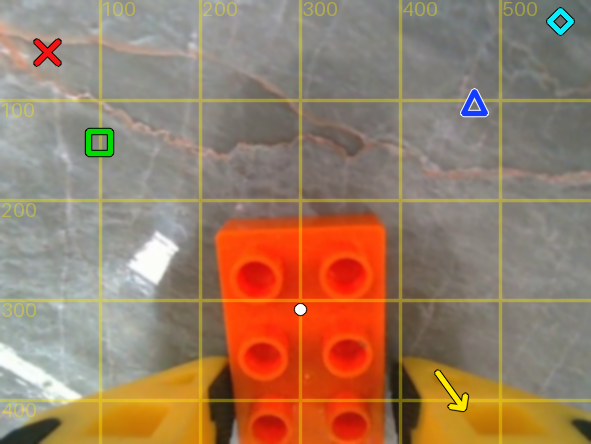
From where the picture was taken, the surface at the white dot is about 7.8 cm away.
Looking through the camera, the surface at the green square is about 8.2 cm away.
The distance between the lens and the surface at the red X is 7.8 cm.
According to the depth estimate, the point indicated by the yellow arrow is 6.7 cm from the camera.
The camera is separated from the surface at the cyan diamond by 7.2 cm.
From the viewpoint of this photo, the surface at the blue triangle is 7.6 cm away.
